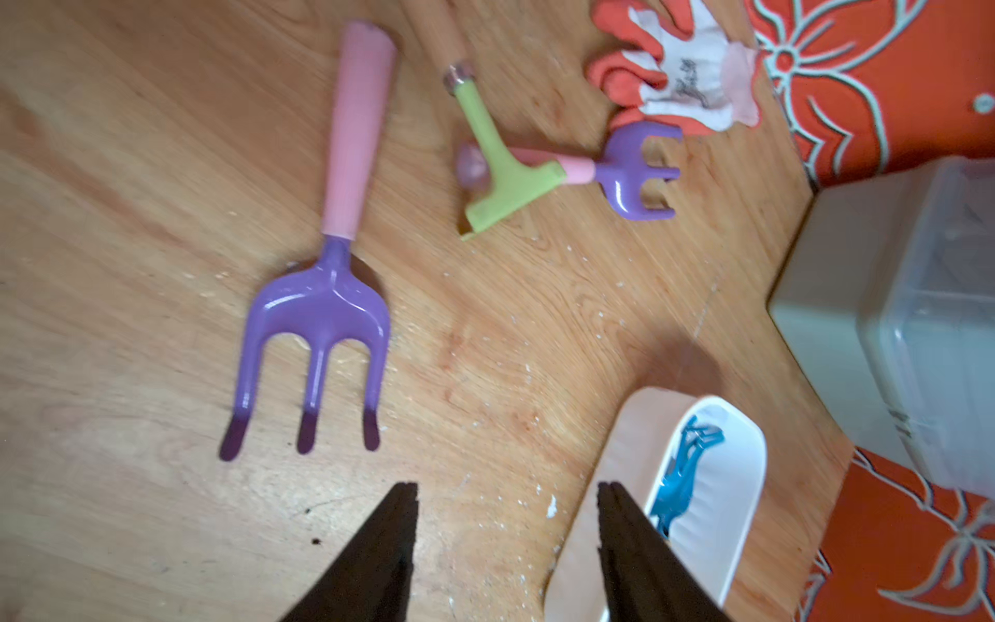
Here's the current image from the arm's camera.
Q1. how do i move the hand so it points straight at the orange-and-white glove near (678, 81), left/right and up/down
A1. Right 15.2 centimeters and up 11.1 centimeters

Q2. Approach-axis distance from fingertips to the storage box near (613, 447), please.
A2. Roughly 15.6 centimeters

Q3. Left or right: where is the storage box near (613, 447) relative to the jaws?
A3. Right

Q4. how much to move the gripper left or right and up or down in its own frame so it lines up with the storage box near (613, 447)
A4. Right 9.7 centimeters and down 15.8 centimeters

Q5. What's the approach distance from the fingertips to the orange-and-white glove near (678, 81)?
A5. Roughly 28.8 centimeters

